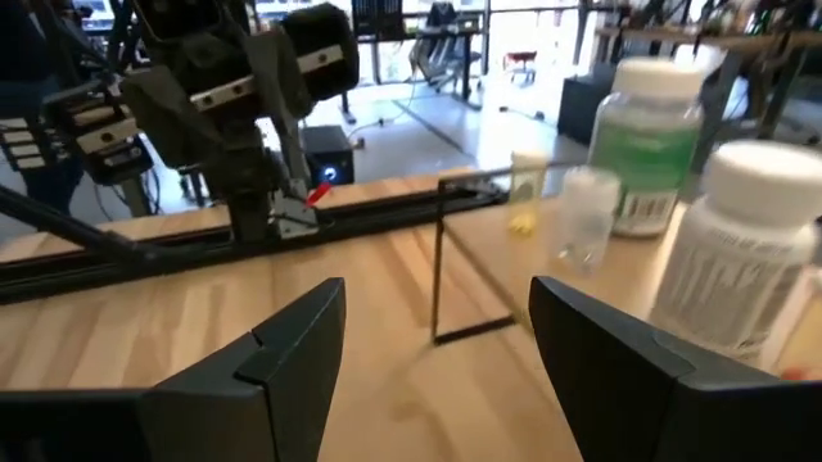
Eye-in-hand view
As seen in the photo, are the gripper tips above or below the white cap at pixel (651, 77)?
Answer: below
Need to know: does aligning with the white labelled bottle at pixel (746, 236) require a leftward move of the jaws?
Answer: no
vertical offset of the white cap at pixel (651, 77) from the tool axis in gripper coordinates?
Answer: up: 53 mm
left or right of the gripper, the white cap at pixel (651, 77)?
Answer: right
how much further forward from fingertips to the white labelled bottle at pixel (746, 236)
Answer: 65 mm
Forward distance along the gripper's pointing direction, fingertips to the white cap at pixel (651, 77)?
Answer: 172 mm
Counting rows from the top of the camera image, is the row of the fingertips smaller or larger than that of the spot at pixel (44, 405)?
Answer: smaller
